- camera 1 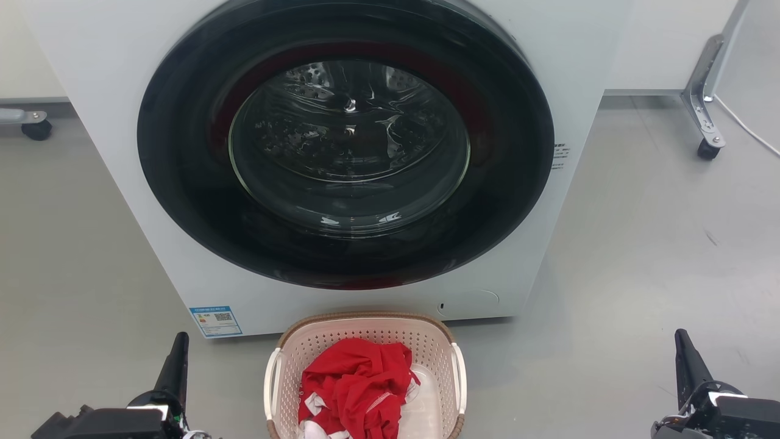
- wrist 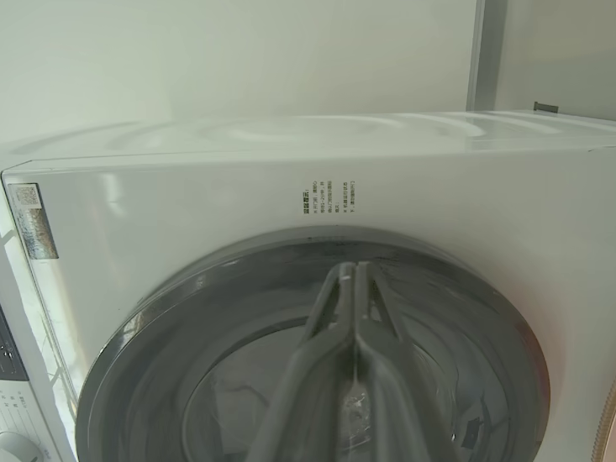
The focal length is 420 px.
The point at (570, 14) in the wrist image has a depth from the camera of 0.673 m.
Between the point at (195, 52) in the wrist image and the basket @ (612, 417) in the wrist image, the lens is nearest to the basket @ (612, 417) in the wrist image.
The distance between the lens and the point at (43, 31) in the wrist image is 0.874 m.
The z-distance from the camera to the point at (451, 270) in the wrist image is 0.372 m.
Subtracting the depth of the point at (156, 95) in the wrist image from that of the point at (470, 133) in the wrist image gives -0.443 m.
